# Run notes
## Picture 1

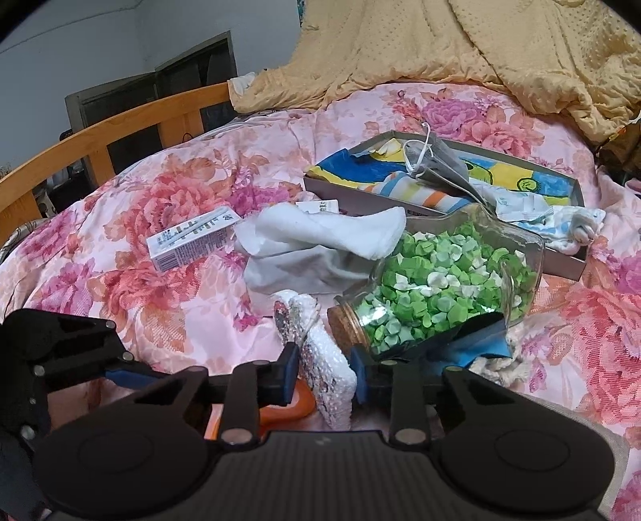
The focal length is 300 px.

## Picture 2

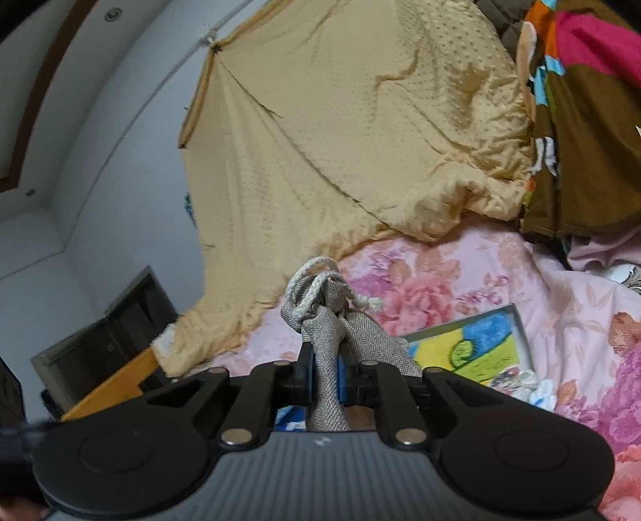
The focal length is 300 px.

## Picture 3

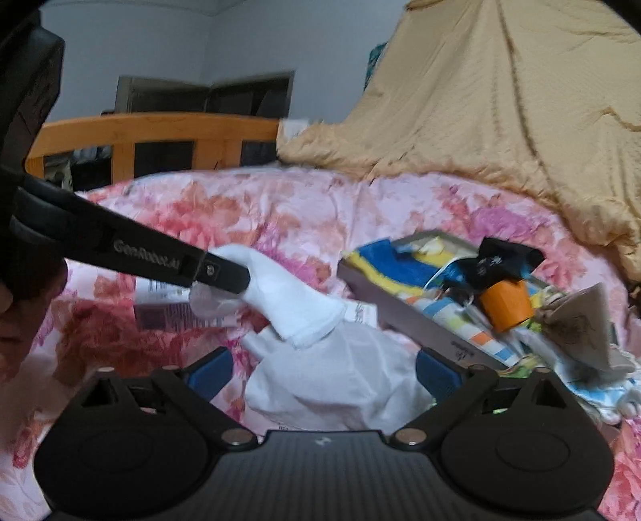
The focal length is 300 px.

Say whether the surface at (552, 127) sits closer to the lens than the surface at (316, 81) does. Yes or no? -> Yes.
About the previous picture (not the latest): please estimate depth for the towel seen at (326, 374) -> I'd estimate 0.117 m.
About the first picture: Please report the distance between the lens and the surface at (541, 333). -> Roughly 0.167 m.
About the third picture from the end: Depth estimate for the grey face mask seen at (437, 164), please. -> I'd estimate 0.265 m.
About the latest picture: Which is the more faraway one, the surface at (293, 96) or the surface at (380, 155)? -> That's the surface at (293, 96).
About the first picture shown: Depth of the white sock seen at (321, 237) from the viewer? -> Maybe 0.201 m.
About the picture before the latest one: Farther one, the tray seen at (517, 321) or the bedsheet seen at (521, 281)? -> The bedsheet is further.
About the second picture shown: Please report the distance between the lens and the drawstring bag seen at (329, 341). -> The drawstring bag seen at (329, 341) sits about 0.132 m away.
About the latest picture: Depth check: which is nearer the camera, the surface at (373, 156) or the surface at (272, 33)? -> The closer one is the surface at (373, 156).
